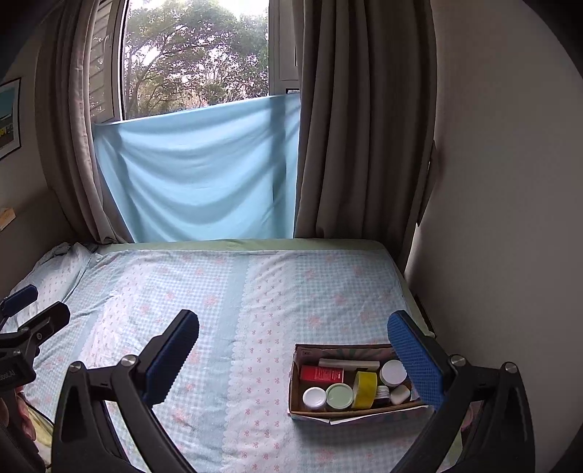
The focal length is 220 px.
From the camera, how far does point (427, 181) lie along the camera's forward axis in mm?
752

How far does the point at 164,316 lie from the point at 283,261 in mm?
489

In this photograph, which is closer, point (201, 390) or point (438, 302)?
point (201, 390)

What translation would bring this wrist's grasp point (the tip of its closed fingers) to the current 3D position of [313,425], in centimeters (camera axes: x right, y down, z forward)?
(4.9, 37.0, 26.4)

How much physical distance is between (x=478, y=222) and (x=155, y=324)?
1.09m

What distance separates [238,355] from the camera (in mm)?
554

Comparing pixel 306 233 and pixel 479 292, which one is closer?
pixel 479 292

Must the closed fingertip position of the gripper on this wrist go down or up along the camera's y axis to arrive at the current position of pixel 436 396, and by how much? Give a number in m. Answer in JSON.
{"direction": "down", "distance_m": 0.020}

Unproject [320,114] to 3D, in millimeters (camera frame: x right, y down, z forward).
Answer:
(101, -482, 692)

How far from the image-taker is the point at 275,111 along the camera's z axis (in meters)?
0.86

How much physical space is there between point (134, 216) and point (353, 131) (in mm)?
1295

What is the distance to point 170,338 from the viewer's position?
0.08 metres

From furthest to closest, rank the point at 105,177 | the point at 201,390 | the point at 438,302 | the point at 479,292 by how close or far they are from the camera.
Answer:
the point at 105,177, the point at 438,302, the point at 479,292, the point at 201,390

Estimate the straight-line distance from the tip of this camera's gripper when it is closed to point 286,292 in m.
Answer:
0.62

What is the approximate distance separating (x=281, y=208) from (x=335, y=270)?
0.50m

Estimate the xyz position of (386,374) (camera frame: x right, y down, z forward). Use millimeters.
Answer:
(225, 299, 436)

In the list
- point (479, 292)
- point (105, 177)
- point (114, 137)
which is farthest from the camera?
point (105, 177)

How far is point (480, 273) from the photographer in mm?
508

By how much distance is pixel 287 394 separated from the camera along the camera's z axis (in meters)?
0.47

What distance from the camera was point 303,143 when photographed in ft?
2.58

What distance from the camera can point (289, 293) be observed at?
735mm

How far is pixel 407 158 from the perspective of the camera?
29.79 inches

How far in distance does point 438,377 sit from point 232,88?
114.4cm

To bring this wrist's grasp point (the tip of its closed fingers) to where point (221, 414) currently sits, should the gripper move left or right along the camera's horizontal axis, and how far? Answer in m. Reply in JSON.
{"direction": "left", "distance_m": 0.172}

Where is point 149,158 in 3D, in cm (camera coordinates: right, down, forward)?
(-75.3, -47.9, 93.8)

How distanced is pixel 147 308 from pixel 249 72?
3.545 feet

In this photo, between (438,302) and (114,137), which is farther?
(114,137)
